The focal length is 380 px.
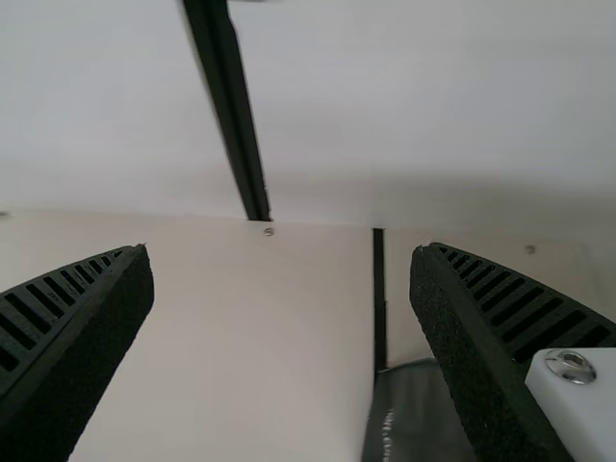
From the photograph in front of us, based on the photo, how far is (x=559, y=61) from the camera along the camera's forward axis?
0.314m

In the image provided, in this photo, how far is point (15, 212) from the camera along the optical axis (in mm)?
611

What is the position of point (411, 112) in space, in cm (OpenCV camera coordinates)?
(10.3, -11.8, 37.7)

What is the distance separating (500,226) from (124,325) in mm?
567

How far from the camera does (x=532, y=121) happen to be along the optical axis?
0.376 metres

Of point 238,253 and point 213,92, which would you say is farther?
point 238,253

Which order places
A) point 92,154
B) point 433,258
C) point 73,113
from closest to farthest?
point 433,258 → point 73,113 → point 92,154

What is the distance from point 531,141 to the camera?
40.0 cm

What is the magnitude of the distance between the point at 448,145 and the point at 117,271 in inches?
15.48

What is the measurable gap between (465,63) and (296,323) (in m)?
0.367

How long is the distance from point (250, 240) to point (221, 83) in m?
0.272

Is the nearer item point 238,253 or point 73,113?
point 73,113

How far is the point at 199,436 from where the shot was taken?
453 mm

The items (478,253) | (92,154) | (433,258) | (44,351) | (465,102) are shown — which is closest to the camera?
(44,351)

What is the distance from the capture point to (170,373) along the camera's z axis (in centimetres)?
48.8

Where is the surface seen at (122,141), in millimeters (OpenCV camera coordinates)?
(-223, -107, 451)

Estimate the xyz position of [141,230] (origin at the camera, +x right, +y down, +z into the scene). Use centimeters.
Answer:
(-26.3, 0.0, 59.1)

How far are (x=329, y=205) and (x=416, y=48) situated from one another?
262 mm

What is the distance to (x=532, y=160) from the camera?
0.426 meters

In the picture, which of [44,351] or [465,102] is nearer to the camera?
[44,351]

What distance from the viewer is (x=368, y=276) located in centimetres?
55.0

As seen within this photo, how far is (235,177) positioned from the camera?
1.629 ft

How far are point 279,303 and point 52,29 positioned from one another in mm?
391
